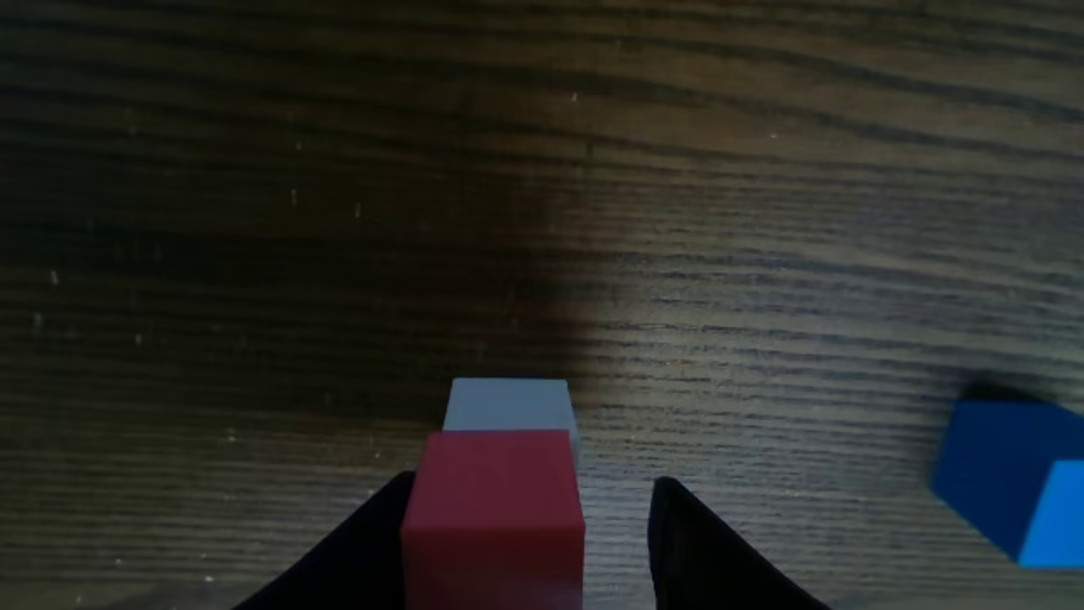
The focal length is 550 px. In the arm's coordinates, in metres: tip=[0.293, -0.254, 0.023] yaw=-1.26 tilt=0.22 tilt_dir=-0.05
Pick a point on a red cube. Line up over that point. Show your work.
Red cube: at (492, 519)
Spot straight below the gripper: (524, 420)
Offset right in the image ≈ -0.007 m
Offset up in the image ≈ 0.014 m (measured in the arm's xy plane; from this camera angle, the point appears below the landing spot)
Image right, in the arm's axes = (cos(yaw), sin(yaw)) = (cos(-1.26), sin(-1.26)) = (0.306, -0.952)
Image up, in the arm's axes = (-sin(yaw), cos(yaw)) = (0.952, 0.306)
Move = offset right * image right + offset up * image up = -0.007 * (0.306, -0.952) + 0.014 * (0.952, 0.306) = (0.011, 0.011) m
New position = tip + move = (0.293, -0.254) + (0.011, 0.011) = (0.304, -0.243) m
Length of the move = sqrt(0.011^2 + 0.011^2) = 0.016 m
Lined up already (within 0.02 m)? 0.016 < 0.02, so yes
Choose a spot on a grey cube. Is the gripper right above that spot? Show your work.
Grey cube: at (507, 407)
Spot straight below the gripper: (524, 420)
Offset right in the image ≈ -0.005 m
Offset up in the image ≈ 0.011 m
Image right, in the arm's axes = (cos(yaw), sin(yaw)) = (cos(-1.26), sin(-1.26)) = (0.306, -0.952)
Image up, in the arm's axes = (-sin(yaw), cos(yaw)) = (0.952, 0.306)
Move = offset right * image right + offset up * image up = -0.005 * (0.306, -0.952) + 0.011 * (0.952, 0.306) = (0.009, 0.008) m
New position = tip + move = (0.293, -0.254) + (0.009, 0.008) = (0.302, -0.246) m
Length of the move = sqrt(0.009^2 + 0.008^2) = 0.012 m
Lined up (within 0.02 m)? 0.012 < 0.02, so yes
